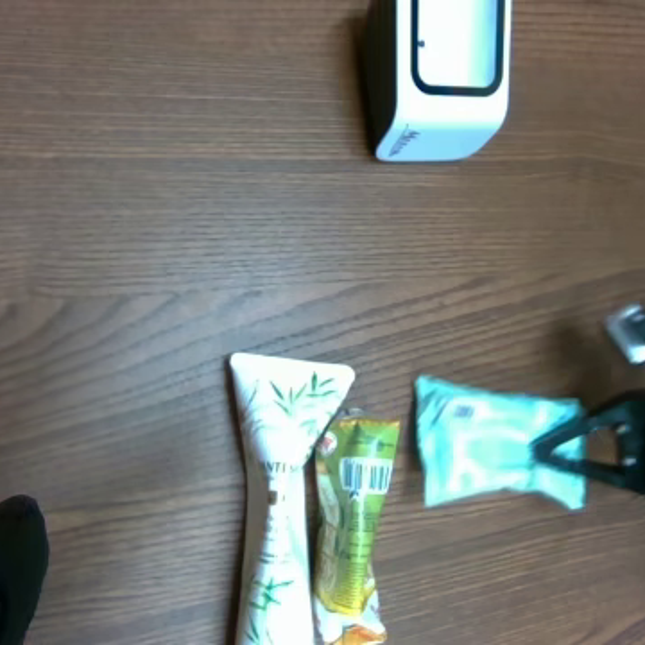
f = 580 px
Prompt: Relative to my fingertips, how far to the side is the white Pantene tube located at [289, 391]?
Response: 3.2 cm to the left

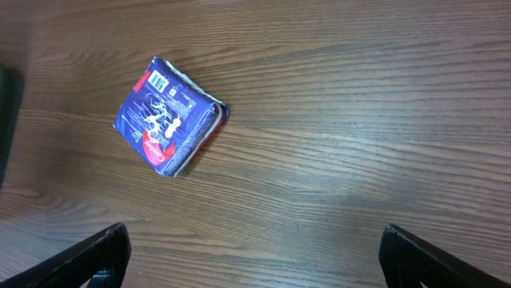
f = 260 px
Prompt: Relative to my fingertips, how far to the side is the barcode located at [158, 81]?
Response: 13.3 cm to the left

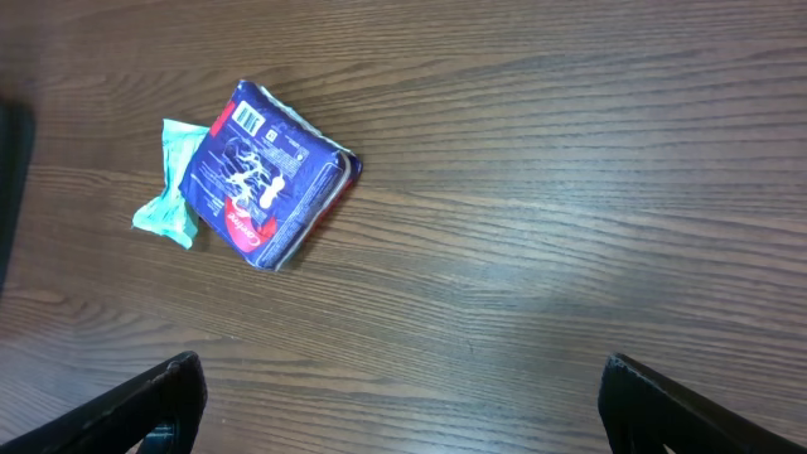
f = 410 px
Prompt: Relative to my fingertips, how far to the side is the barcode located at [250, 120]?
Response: 13.1 cm to the left

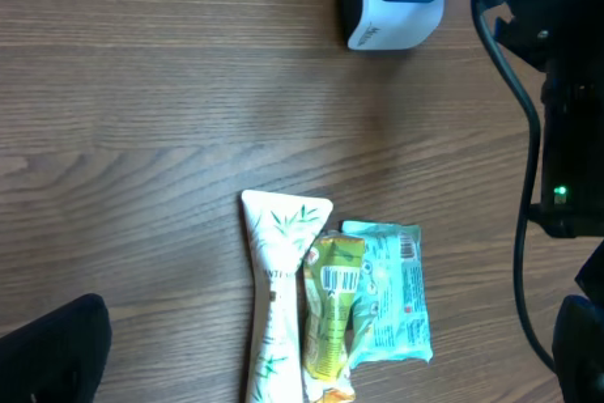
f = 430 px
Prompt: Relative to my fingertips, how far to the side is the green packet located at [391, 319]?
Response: 5.9 cm to the right

